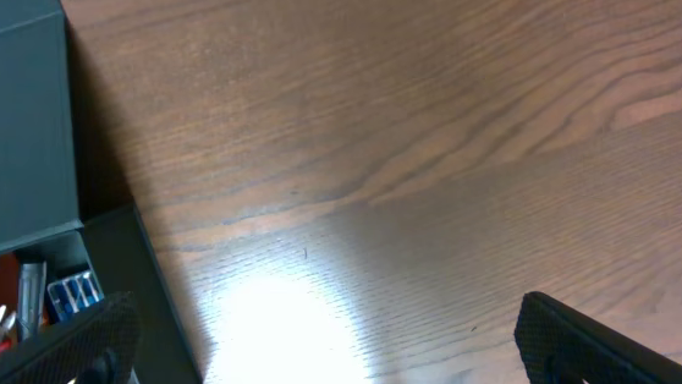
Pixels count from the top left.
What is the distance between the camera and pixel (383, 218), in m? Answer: 0.354 m
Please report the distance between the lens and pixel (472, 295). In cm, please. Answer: 37.2 cm
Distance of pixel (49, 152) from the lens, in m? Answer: 0.270 m
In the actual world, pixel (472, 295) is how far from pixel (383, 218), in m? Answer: 0.112 m
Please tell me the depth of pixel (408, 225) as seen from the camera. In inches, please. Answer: 14.0 in
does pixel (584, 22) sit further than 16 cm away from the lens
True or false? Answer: true
